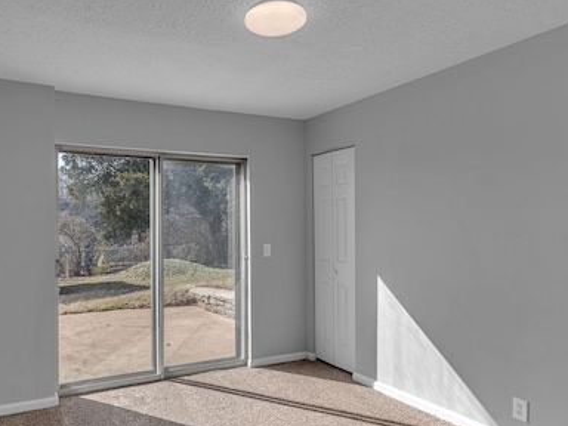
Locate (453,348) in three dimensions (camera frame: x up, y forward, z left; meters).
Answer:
(-0.94, 3.47, -1.14)

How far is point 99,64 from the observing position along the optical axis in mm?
3093

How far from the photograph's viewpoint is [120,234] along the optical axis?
397 centimetres

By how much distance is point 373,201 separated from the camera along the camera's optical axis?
417 cm

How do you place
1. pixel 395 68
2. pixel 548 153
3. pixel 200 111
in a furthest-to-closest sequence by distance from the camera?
pixel 200 111, pixel 395 68, pixel 548 153

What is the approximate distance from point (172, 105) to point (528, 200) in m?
2.82

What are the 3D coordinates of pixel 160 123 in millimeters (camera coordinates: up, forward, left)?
(784, 4133, 1093)

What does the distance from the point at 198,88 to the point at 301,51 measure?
1011 millimetres

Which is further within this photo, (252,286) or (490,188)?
(252,286)

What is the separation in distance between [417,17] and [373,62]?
2.27ft

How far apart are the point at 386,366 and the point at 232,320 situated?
4.86ft

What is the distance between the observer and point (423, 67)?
3500mm

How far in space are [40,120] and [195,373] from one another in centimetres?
257

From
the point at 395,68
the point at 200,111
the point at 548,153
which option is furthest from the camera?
the point at 200,111

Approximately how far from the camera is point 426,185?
12.1ft

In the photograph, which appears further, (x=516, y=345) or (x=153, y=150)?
(x=153, y=150)

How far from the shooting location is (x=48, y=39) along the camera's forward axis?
265 centimetres

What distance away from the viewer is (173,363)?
4.26m

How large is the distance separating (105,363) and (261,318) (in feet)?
4.99

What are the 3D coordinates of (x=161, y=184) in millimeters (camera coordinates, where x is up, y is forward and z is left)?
(256, 4182, 1096)

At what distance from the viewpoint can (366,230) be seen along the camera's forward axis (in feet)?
13.9

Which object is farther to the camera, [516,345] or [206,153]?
[206,153]

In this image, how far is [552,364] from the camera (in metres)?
2.92
